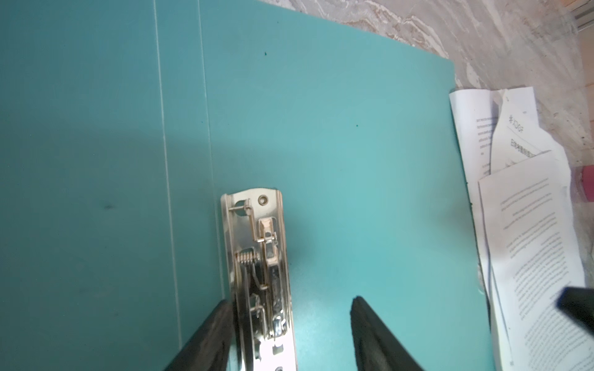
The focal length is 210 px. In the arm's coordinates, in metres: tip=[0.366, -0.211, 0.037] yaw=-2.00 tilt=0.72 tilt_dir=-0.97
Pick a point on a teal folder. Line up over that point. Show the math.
Teal folder: pixel (165, 104)
Going straight down, the gripper lands at: (274, 297)
Offset right in the picture ≈ -0.056 m
Offset up in the picture ≈ 0.091 m
Picture right, in the arm's axes = (cos(yaw), sin(yaw)) = (cos(-2.00), sin(-2.00)) = (-0.416, -0.909)
Picture up, in the arm's axes = (-sin(yaw), cos(yaw)) = (0.909, -0.416)
Move = offset right · picture right + offset up · picture up = -0.056 · (-0.416, -0.909) + 0.091 · (0.909, -0.416) = (0.106, 0.013) m
Goal = tip + move = (0.366, -0.211) + (0.106, 0.013) = (0.472, -0.198) m
Distance to move = √(0.106² + 0.013²) = 0.107 m
Lined up before the move (within 0.02 m)? 0.107 ≥ 0.02, so no
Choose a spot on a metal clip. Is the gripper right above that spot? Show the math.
Metal clip: pixel (252, 207)
Going straight down, the gripper lands at: (274, 297)
Offset right in the picture ≈ -0.012 m
Offset up in the picture ≈ 0.045 m
Picture right, in the arm's axes = (cos(yaw), sin(yaw)) = (cos(-2.00), sin(-2.00)) = (-0.416, -0.909)
Picture up, in the arm's axes = (-sin(yaw), cos(yaw)) = (0.909, -0.416)
Move = offset right · picture right + offset up · picture up = -0.012 · (-0.416, -0.909) + 0.045 · (0.909, -0.416) = (0.046, -0.008) m
Goal = tip + move = (0.366, -0.211) + (0.046, -0.008) = (0.412, -0.219) m
Distance to move = √(0.046² + (-0.008)²) = 0.047 m
Lined up (within 0.02 m)? 0.047 ≥ 0.02, so no
